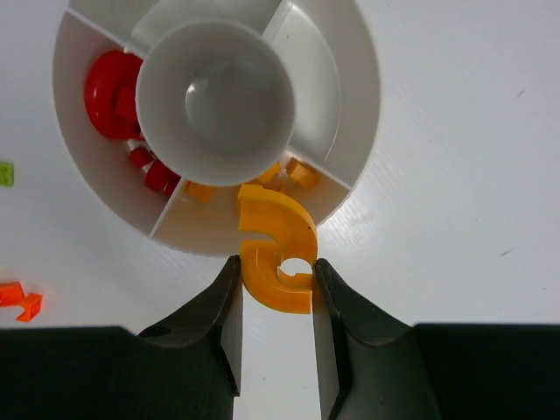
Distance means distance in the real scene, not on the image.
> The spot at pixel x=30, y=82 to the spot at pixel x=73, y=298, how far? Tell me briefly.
About 16.4 centimetres.
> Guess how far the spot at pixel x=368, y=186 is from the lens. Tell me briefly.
27.2 centimetres or so.
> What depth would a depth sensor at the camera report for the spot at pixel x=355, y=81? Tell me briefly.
Maybe 18.1 centimetres.
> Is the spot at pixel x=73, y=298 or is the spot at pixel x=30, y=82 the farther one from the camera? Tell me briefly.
The spot at pixel x=73, y=298, it's more distant.
